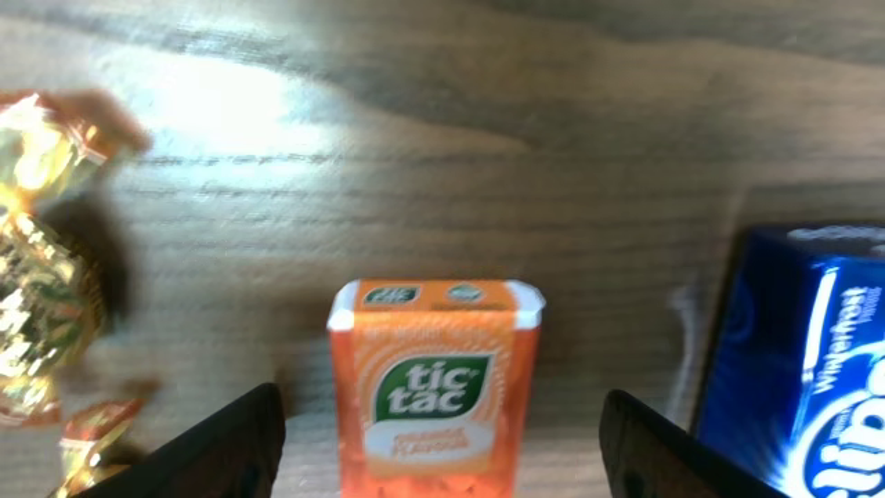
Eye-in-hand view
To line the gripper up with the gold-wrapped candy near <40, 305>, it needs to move 6.9 cm to the left.
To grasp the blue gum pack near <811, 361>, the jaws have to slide right.
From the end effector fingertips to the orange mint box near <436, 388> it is 1.6 cm.
